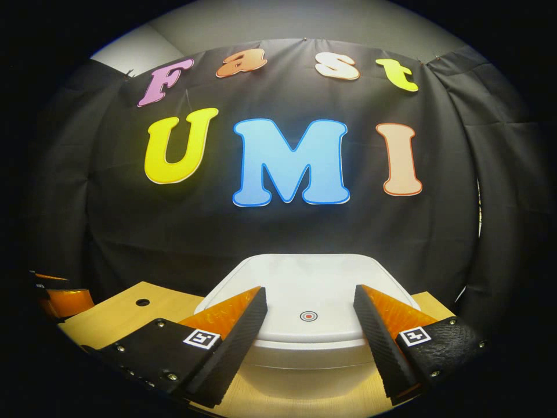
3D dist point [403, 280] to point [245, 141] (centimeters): 72.2
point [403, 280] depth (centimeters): 48.1
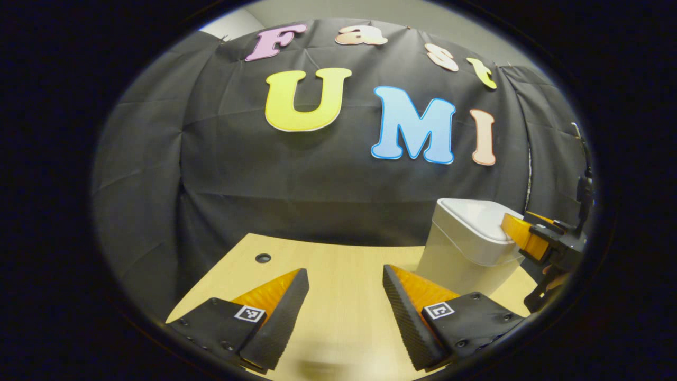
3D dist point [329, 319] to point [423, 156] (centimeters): 66.7
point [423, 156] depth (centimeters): 58.2
